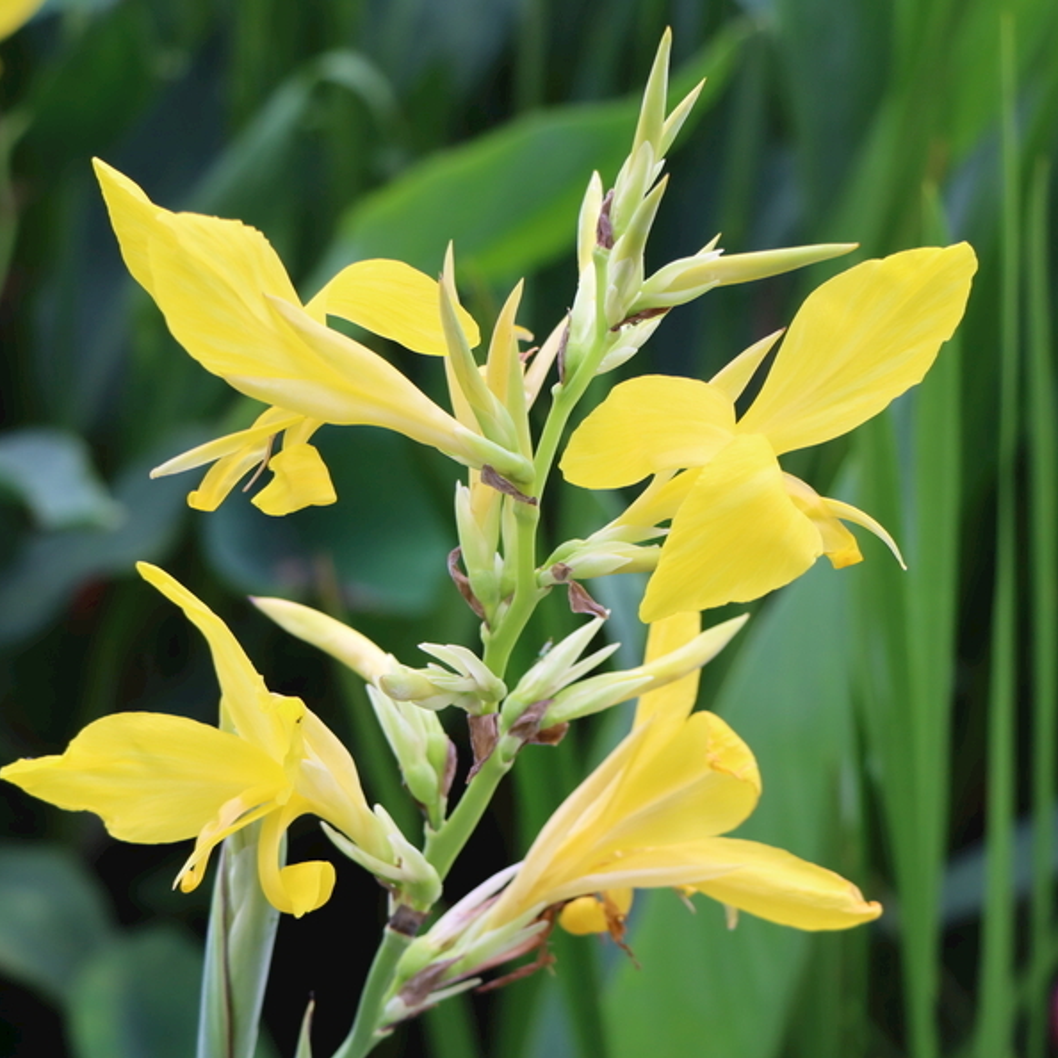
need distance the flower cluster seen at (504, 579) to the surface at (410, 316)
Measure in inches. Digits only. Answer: 3.2
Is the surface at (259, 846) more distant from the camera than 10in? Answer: Yes.
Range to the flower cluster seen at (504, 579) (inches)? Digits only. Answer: 16.6
